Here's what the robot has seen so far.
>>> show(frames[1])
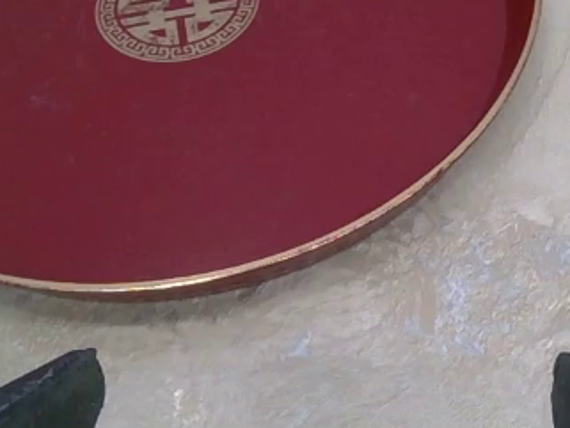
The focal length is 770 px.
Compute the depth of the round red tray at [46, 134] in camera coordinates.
0.306 metres
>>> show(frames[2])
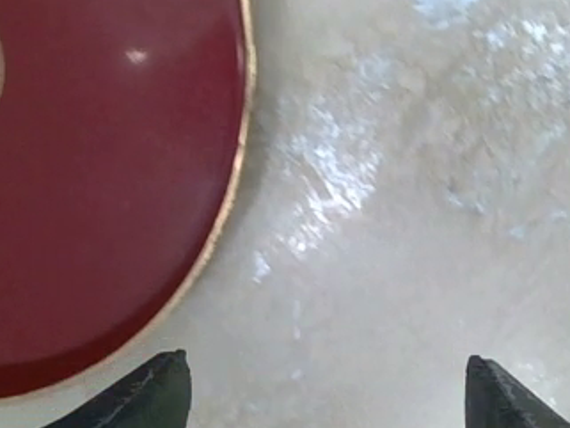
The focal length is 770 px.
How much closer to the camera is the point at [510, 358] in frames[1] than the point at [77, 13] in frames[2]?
0.085 metres
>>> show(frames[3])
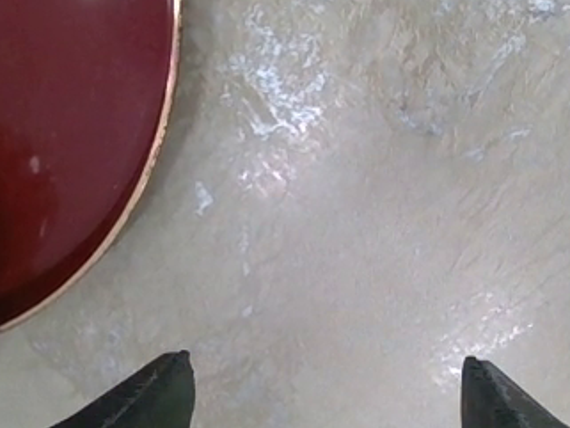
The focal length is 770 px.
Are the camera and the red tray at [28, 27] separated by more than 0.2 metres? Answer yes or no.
Yes
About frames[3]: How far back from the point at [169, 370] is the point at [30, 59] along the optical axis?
0.171 metres
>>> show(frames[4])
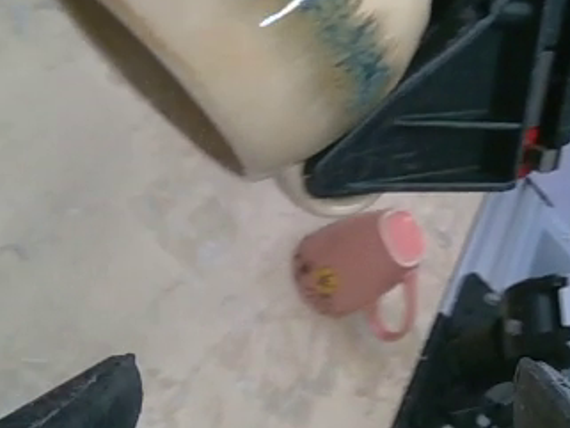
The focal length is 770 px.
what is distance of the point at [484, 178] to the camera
0.279 metres
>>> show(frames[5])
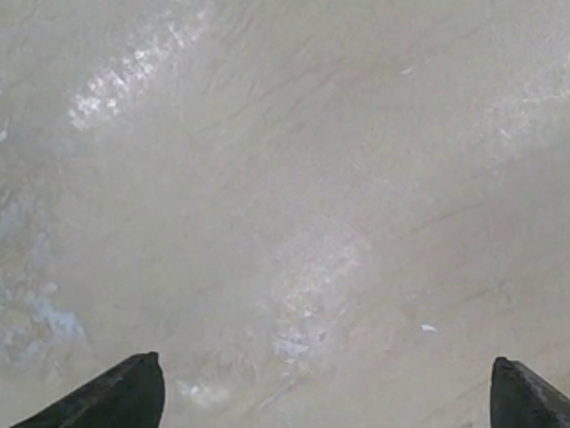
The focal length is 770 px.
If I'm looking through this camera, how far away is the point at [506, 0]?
0.312 metres
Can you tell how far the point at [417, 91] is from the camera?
0.325 metres
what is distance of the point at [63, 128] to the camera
0.333 metres
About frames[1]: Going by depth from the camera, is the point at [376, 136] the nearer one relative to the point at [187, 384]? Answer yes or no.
No
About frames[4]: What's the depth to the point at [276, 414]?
0.608 metres
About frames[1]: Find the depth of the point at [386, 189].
0.273 metres
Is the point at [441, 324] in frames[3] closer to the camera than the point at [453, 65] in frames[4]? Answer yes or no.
No
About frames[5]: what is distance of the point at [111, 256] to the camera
0.352 metres
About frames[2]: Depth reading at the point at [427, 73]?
0.300 metres
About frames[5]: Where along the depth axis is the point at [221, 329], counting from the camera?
0.365 metres
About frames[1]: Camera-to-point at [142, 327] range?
0.261 metres
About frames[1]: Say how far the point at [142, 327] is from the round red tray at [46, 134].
0.093 metres
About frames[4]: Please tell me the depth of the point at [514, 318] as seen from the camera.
0.664 metres
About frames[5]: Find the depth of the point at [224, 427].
0.384 metres
